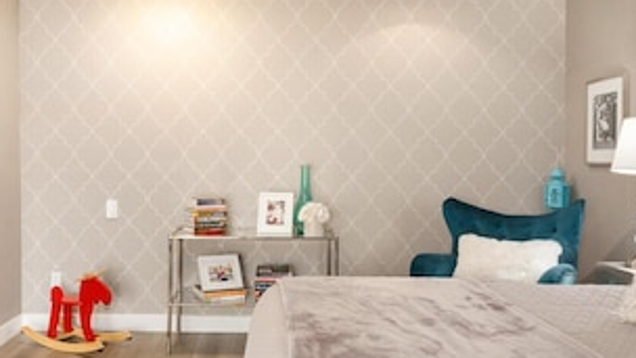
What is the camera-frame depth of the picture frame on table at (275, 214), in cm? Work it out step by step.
Edge pixels: (275, 191), (275, 236)
Real size across the view ≈ 29.2 cm
Apparent size = 236 - 191 = 45 px
Focal length ≈ 620 px
Depth = focal length · real size / apparent size = 620 · 29.2 / 45 = 402.3 cm
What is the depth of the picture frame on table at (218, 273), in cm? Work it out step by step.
Edge pixels: (198, 273), (243, 273)
Real size across the view ≈ 29.4 cm
Apparent size = 243 - 198 = 45 px
Depth = focal length · real size / apparent size = 620 · 29.4 / 45 = 405.1 cm
